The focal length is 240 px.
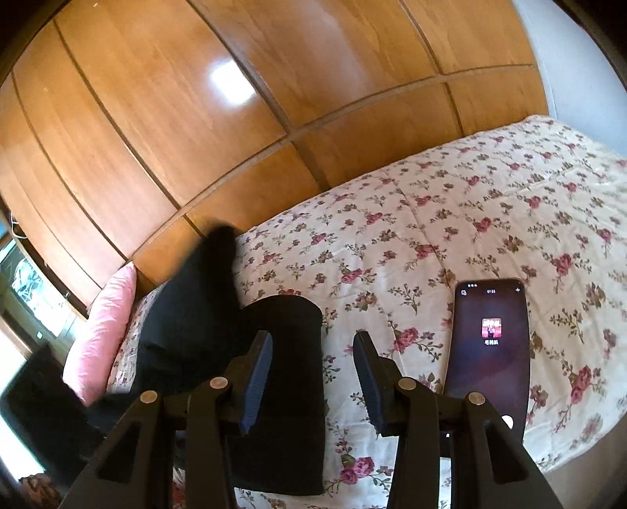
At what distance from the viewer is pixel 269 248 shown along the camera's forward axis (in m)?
0.45

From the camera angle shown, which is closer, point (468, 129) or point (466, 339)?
point (466, 339)

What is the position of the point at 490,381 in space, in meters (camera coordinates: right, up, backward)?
(0.138, -0.085, -0.133)

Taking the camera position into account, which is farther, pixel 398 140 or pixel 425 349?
pixel 398 140

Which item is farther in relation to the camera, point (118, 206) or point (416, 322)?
point (118, 206)

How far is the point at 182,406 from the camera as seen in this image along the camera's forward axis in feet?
0.22

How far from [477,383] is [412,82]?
552 millimetres

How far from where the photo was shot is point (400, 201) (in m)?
0.36

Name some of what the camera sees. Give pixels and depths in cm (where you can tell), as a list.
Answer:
- pink pillow (102, 333)
- lit phone (490, 341): 15.4 cm
- black pants (282, 352)
- floral bed (450, 220): 28.0 cm

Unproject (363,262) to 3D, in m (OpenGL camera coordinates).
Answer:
(0.068, 0.012, -0.311)

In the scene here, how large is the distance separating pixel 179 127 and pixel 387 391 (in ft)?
2.11

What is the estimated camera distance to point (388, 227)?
13.09 inches

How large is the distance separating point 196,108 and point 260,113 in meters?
0.16

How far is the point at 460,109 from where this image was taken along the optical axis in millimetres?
385

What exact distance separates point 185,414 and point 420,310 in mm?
218

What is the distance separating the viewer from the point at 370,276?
28.8 cm

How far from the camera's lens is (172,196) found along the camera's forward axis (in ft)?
1.88

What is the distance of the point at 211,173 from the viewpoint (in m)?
0.53
